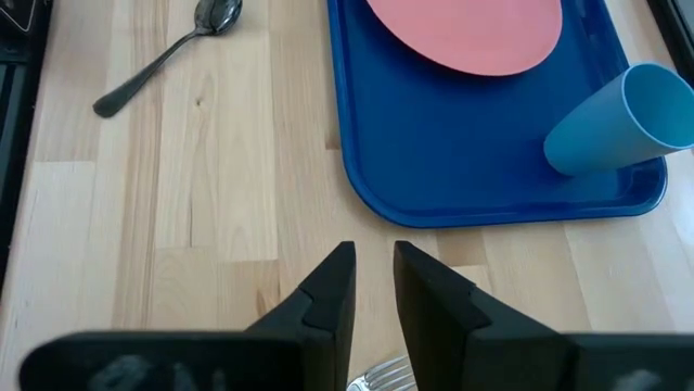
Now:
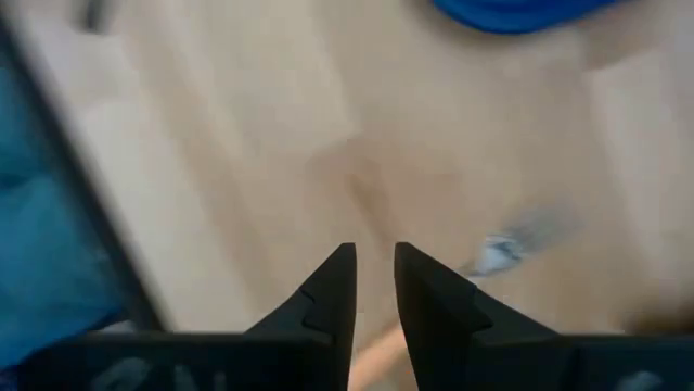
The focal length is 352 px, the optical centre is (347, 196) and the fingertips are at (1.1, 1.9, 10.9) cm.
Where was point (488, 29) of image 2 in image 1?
[389, 219]
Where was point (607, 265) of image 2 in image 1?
out of view
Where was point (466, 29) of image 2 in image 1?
[375, 216]
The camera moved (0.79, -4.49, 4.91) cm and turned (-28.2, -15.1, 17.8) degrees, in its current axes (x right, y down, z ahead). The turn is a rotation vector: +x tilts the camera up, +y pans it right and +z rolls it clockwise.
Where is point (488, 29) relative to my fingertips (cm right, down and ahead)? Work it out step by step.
Same point in image 1: (389, 219)
Lens distortion: small
Corrected for the turn = (389, 219) rotated by (28.2, 15.1, -17.8) degrees = (475, -2)
Parallax in y = -2 - 29 = -31 px
Pixels from centre = -2 - 196 = -198 px
Depth = (focal length * move down - pixels from centre * move ahead) / parallax = (352 * (-4.49) - (-198) * 4.91) / (-31) = (-1580.48 - (-972.18)) / (-31) = -608.3 / (-31) = 19.6 cm
Right of the camera = (x - centre x) * depth / focal length = (488 - 347) * 19.6 / 352 = 7.9 cm
Down from the camera = (y - centre y) * depth / focal length = (29 - 196) * 19.6 / 352 = -9.3 cm
Offset = (right, down, depth) - fingertips = (7.9, -9.3, 19.6) - (1.1, 1.9, 10.9) = (6.8, -11.2, 8.7) cm
Between the fingers? no
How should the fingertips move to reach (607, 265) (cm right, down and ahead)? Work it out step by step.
Same point in image 1: out of view, so can't triangulate
Depth: about 24.3 cm
Right of the camera: about 18.2 cm
Down from the camera: about 4.8 cm
Offset = (right, down, depth) - fingertips = (18.2, 4.8, 24.3) - (1.1, 1.9, 10.9) = (17.1, 2.9, 13.4) cm
Between the fingers? no
